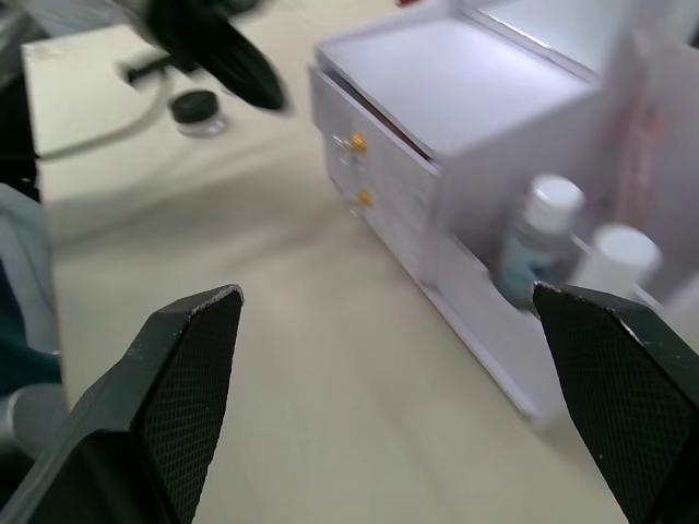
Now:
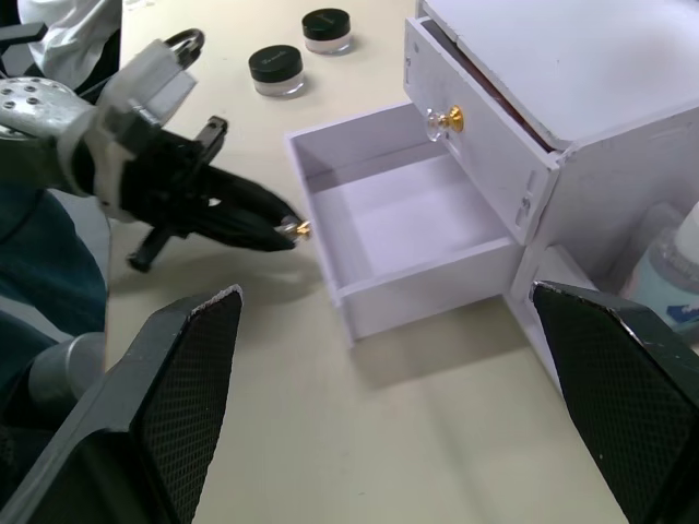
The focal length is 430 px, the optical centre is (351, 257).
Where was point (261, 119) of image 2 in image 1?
[187, 159]
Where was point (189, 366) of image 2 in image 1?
on the gripper
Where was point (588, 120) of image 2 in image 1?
[454, 136]
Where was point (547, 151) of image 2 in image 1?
[428, 160]
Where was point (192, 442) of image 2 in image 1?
on the gripper
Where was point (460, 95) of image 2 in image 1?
[359, 124]
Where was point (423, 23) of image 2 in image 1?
[323, 70]
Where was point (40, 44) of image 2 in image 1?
out of view
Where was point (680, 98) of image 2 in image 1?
[516, 115]
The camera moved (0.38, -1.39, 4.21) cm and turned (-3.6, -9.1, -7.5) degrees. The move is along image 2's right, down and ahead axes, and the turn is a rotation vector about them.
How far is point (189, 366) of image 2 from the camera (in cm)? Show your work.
Same point in image 1: it moves with the camera, so can't triangulate
Depth by eye ≈ 7.0 cm
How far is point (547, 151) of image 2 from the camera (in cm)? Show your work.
Same point in image 1: (428, 160)
Lens distortion: small
With the camera's turn undone = (428, 160) rotated by (3.6, 9.1, 7.5) degrees = (518, 142)
Parallax in x = 518 - 547 = -29 px
Pixels from centre = 518 - 351 = 167 px
Depth = (focal length · move right - pixels from centre · move ahead) / parallax = (430 · 0.38 - 167 · 4.21) / (-29) = (163.4 - 703.07) / (-29) = -539.67 / (-29) = 18.6 cm
